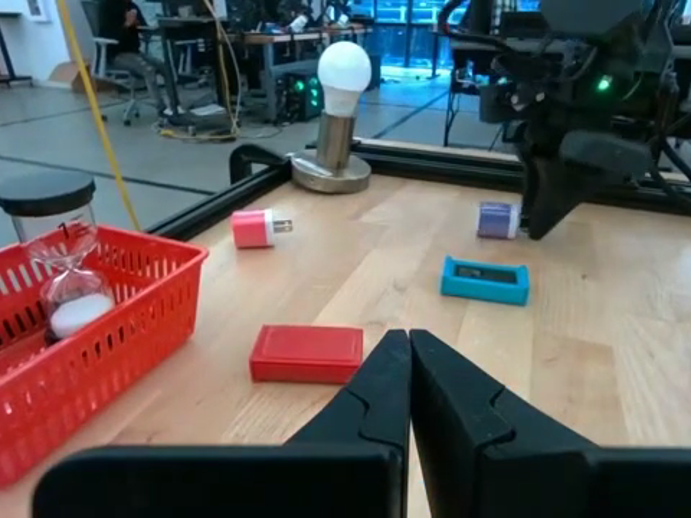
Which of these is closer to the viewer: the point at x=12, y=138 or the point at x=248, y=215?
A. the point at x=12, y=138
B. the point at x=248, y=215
B
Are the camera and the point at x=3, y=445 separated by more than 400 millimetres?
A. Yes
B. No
B
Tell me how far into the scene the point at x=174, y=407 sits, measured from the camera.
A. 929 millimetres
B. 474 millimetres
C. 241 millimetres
C
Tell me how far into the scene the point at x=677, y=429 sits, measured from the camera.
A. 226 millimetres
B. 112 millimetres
A
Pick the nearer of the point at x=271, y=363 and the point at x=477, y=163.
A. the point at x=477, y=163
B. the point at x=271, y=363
B
